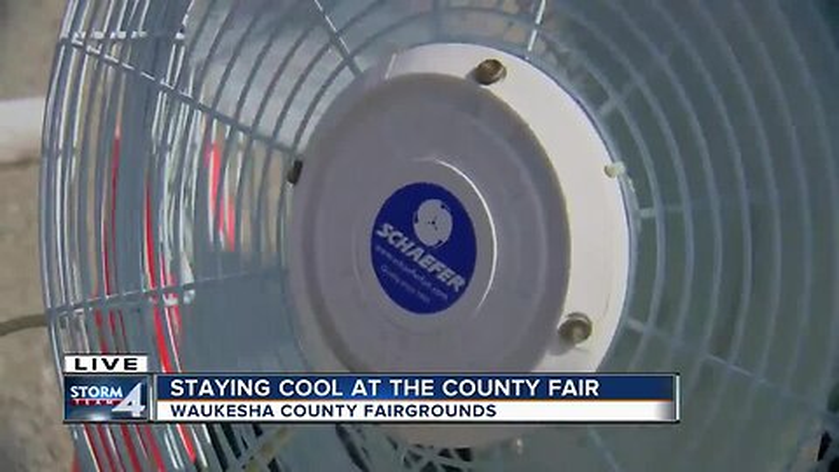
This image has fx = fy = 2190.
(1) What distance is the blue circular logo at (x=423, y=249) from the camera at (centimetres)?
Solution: 100.0
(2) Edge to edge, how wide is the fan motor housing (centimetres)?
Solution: 18.0
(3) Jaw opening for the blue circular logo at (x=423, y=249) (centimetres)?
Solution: 5.9
